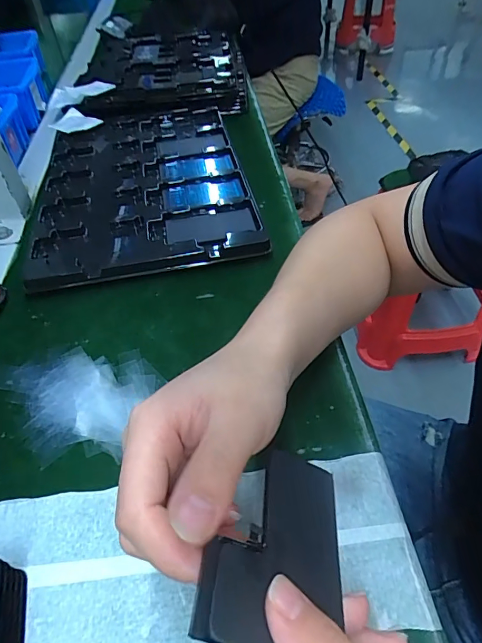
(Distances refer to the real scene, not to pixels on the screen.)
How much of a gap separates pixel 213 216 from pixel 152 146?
0.167 metres

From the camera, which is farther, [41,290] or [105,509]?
[41,290]

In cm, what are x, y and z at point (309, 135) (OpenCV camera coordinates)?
(26.6, -72.3, 162.0)

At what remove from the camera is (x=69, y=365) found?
33.0 centimetres

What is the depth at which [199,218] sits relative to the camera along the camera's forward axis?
426mm

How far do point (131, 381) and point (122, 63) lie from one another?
56.7cm

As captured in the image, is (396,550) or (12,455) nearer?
(396,550)

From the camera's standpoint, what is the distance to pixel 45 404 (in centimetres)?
30.6

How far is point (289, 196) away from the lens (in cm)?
47.1

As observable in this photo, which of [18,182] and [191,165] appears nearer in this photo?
[18,182]

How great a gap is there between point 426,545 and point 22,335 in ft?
1.432

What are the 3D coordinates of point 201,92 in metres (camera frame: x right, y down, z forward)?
(-0.056, -0.320, 0.582)

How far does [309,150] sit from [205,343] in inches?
59.60

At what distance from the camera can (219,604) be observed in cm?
13.9

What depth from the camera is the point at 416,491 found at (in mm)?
460

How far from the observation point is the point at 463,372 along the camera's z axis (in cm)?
116.4

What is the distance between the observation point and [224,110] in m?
0.593

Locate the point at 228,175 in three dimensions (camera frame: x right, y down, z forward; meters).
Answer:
(-0.014, -0.164, 0.466)

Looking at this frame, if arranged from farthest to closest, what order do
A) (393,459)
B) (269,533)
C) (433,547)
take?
(393,459)
(433,547)
(269,533)

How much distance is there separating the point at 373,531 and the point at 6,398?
0.270 m

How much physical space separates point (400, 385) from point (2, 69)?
1.114m

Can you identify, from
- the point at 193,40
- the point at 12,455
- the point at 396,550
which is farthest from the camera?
the point at 193,40

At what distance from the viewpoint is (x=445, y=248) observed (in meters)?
0.287
